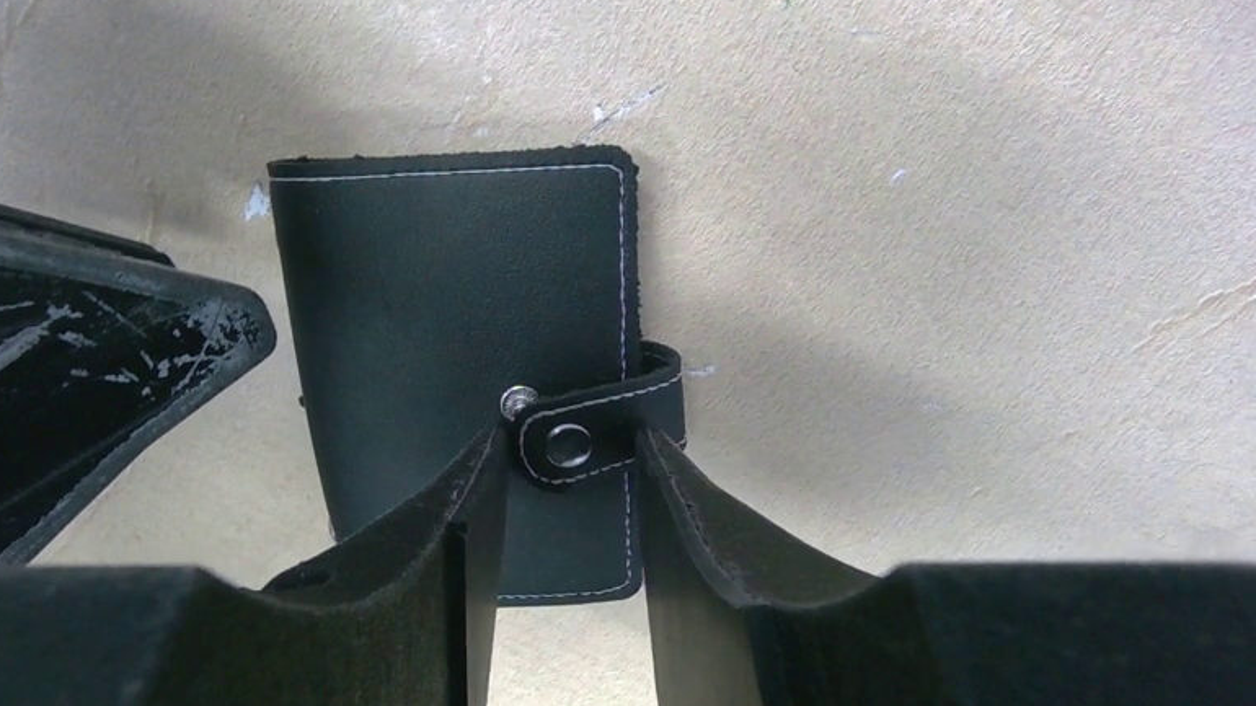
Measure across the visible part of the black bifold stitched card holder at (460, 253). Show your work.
Actual span ≈ 8.4 cm
Edge pixels: (304, 390), (678, 362)
Apparent span = √((678 − 304)² + (390 − 362)²) = 375 px
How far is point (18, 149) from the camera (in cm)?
15.6
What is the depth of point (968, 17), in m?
0.14
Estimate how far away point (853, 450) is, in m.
0.17
